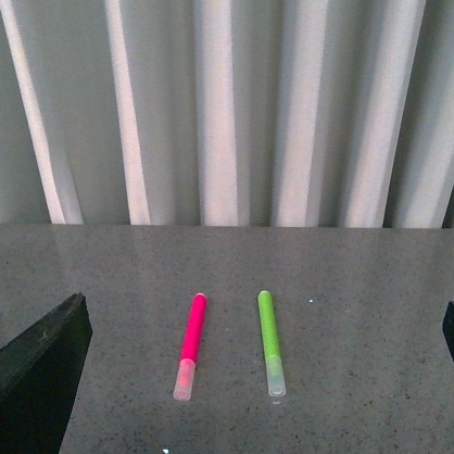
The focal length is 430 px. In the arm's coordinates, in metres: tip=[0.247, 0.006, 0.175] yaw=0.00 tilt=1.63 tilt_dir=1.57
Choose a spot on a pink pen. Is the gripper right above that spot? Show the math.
Pink pen: at (191, 342)
Where the gripper would land: below the picture
Error right in the picture: about -0.048 m
Error up in the picture: about 0.251 m
Picture right, in the arm's axes = (cos(yaw), sin(yaw)) = (cos(0.00), sin(0.00)) = (1.000, 0.000)
Picture up, in the arm's axes = (-sin(yaw), cos(yaw)) = (0.000, 1.000)
Move = error right * picture right + error up * picture up = -0.048 * (1.000, 0.000) + 0.251 * (0.000, 1.000) = (-0.048, 0.251) m
Goal = tip + move = (0.247, 0.006) + (-0.048, 0.251) = (0.199, 0.257) m
Distance to move = sqrt((-0.048)^2 + 0.251^2) = 0.256 m
Lined up (within 0.02 m)? 0.256 >= 0.02, so no
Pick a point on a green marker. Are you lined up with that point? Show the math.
Green marker: at (270, 342)
Where the gripper would land: below the picture
Error right in the picture: about 0.032 m
Error up in the picture: about 0.252 m
Picture right, in the arm's axes = (cos(yaw), sin(yaw)) = (cos(0.00), sin(0.00)) = (1.000, 0.000)
Picture up, in the arm's axes = (-sin(yaw), cos(yaw)) = (0.000, 1.000)
Move = error right * picture right + error up * picture up = 0.032 * (1.000, 0.000) + 0.252 * (0.000, 1.000) = (0.032, 0.252) m
Goal = tip + move = (0.247, 0.006) + (0.032, 0.252) = (0.279, 0.258) m
Distance to move = sqrt(0.032^2 + 0.252^2) = 0.254 m
Lined up (within 0.02 m)? 0.254 >= 0.02, so no
